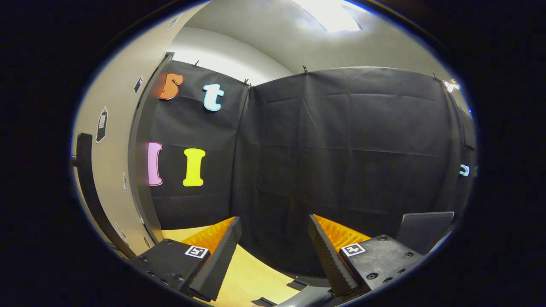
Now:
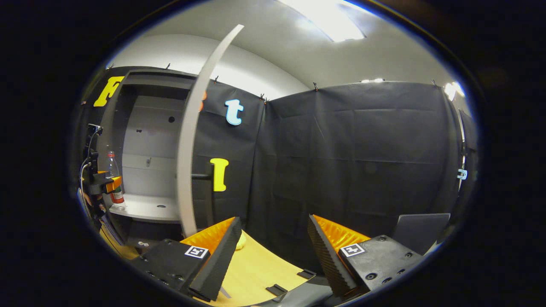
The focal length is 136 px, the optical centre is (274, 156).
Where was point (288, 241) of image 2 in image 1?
[276, 241]
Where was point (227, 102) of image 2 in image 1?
[205, 87]
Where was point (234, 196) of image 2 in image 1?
[213, 192]
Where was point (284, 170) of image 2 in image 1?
[268, 162]
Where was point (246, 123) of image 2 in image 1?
[227, 110]
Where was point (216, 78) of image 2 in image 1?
[195, 63]
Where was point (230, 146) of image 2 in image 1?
[208, 135]
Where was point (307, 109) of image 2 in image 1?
[295, 93]
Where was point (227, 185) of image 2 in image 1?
[205, 179]
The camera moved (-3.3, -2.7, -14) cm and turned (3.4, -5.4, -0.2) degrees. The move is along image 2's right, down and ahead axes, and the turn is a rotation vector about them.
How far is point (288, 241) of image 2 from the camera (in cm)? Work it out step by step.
Match in image 1: (276, 241)
Lens distortion: too large to triangulate
Estimated depth ≈ 94.6 cm
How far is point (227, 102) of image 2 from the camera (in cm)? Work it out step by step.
Match in image 1: (205, 87)
Lens distortion: too large to triangulate
Estimated depth ≈ 108.4 cm
